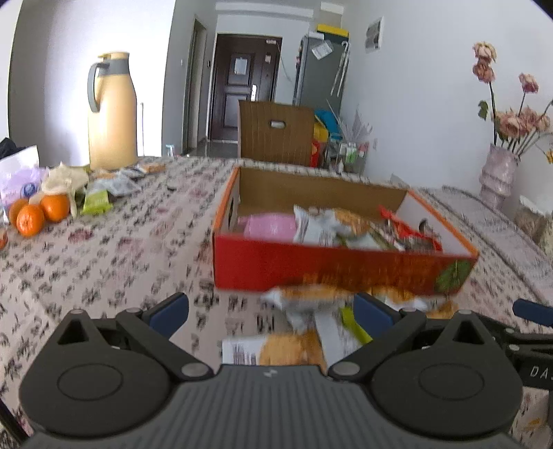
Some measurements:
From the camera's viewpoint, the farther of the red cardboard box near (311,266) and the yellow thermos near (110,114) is the yellow thermos.
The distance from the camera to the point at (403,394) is 4 cm.
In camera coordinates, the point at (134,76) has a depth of 208 cm.
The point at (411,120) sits 132 cm from the camera.
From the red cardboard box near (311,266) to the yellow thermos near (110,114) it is 57 cm.
